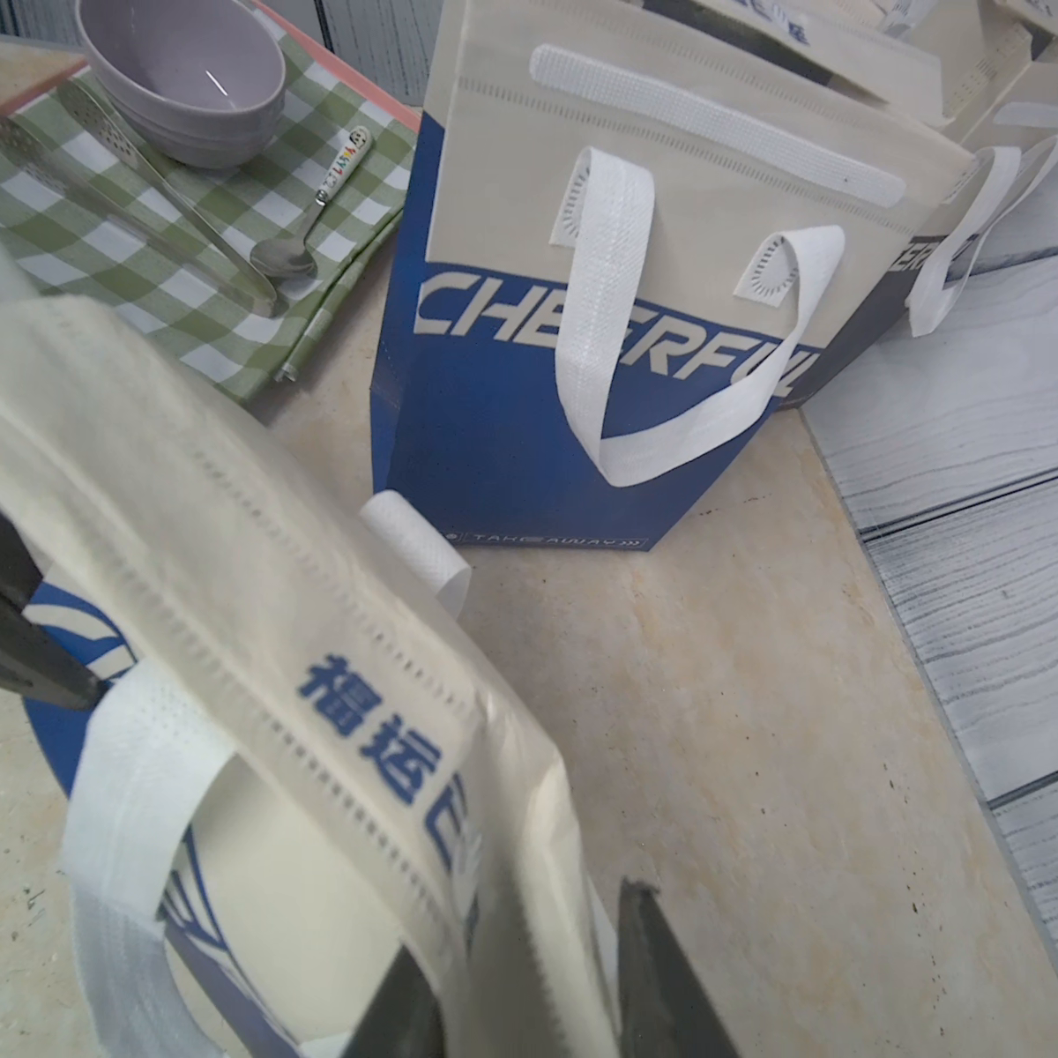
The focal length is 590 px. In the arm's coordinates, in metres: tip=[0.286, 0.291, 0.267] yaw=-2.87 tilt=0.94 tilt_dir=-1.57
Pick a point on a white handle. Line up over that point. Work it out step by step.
White handle: pixel (139, 825)
Where the gripper would land: (548, 901)
Gap right in the picture ≈ -0.069 m
Gap up in the picture ≈ 0.010 m
Picture right, in the arm's axes = (cos(yaw), sin(yaw)) = (cos(-2.87), sin(-2.87)) = (-0.963, -0.268)
Picture up, in the arm's axes = (-sin(yaw), cos(yaw)) = (0.268, -0.963)
Move = gap right · picture right + gap up · picture up = -0.069 · (-0.963, -0.268) + 0.010 · (0.268, -0.963) = (0.069, 0.009) m
New position = tip + move = (0.286, 0.291) + (0.069, 0.009) = (0.355, 0.300) m
Distance to move = √(0.069² + 0.009²) = 0.070 m
Lined up before the move (within 0.02 m)? 0.070 ≥ 0.02, so no
